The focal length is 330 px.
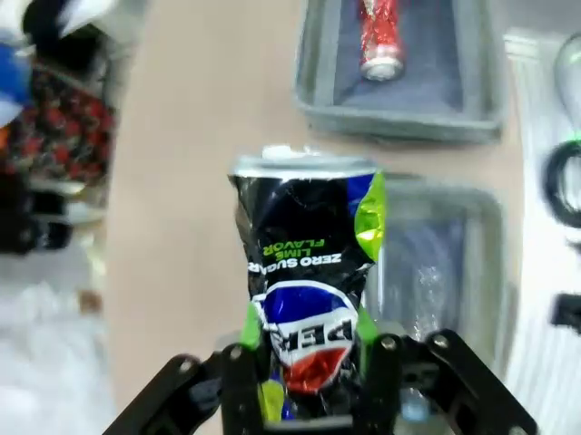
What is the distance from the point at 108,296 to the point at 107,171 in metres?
0.723

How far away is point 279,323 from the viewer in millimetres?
112

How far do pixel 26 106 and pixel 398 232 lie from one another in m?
0.972

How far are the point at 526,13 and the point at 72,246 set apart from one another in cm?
186.1

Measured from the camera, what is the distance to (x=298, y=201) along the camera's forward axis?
0.343ft

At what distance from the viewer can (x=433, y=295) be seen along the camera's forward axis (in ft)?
1.126

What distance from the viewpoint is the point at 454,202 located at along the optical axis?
30.9 cm

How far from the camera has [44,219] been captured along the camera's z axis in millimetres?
1148

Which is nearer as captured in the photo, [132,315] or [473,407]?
[473,407]

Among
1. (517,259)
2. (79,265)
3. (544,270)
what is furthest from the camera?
(79,265)

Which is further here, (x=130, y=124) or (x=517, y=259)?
(x=130, y=124)

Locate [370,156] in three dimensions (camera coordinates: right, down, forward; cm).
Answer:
(9.5, -7.9, 37.8)

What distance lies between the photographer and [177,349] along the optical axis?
42.9 cm

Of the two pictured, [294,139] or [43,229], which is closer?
[294,139]

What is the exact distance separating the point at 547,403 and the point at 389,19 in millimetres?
681

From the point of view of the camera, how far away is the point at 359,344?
0.111m

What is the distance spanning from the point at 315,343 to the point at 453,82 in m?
0.378

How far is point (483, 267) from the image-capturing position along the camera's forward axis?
0.299 meters

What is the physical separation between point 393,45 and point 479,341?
35.0 cm

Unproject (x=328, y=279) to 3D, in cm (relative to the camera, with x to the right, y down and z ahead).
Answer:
(1.3, 1.9, 11.0)

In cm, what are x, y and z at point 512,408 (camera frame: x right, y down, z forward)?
(6.2, 5.2, 6.6)

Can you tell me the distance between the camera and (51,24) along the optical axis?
0.574m

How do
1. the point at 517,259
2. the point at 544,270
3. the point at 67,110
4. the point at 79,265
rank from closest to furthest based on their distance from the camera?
the point at 517,259 → the point at 544,270 → the point at 67,110 → the point at 79,265
